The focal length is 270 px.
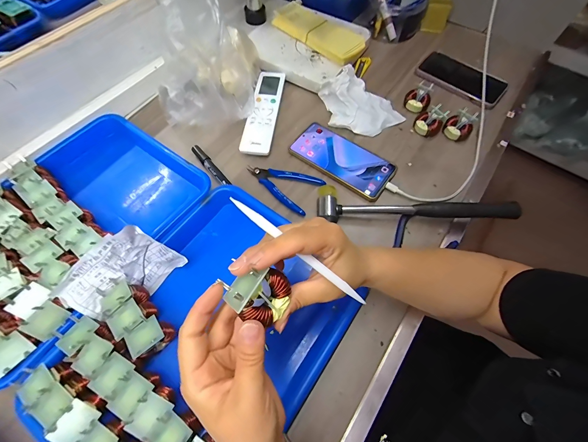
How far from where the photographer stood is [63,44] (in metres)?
0.382

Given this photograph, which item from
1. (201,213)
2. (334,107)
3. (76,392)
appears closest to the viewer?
(76,392)

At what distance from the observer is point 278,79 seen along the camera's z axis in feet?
1.628

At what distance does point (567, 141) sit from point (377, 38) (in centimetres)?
112.4

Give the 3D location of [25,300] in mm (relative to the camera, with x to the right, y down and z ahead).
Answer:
(-302, 89, 300)

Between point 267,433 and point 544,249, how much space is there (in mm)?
1693

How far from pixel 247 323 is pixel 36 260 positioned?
0.996 ft

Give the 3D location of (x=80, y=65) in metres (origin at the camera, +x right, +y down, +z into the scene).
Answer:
(-0.328, -0.239, 0.410)

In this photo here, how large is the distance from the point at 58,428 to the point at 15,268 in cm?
19.4

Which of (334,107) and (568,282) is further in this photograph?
(334,107)

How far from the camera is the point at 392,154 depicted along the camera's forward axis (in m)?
0.433

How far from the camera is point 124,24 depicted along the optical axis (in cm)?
42.5

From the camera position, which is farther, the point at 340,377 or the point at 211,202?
the point at 211,202

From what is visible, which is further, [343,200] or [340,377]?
[343,200]

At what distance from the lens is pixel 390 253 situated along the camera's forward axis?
28.4cm

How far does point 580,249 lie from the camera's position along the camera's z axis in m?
1.246

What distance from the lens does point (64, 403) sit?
253 mm

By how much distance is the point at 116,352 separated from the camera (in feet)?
0.922

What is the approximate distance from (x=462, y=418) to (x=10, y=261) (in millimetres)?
582

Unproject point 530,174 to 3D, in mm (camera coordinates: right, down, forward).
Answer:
(1076, -214, 1213)

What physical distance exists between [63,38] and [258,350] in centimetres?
50.2

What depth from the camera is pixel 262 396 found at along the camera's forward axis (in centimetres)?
17.6

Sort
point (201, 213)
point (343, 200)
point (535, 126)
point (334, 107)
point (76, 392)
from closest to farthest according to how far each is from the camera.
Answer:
point (76, 392), point (201, 213), point (343, 200), point (334, 107), point (535, 126)
